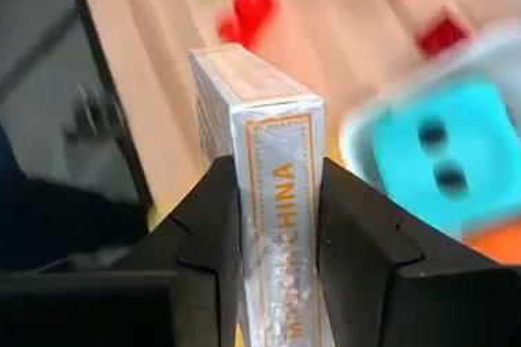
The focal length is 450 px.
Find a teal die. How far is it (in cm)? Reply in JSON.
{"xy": [459, 177], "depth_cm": 25.5}
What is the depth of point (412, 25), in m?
0.363
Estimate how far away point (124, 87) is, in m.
0.550
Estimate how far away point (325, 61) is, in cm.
40.4
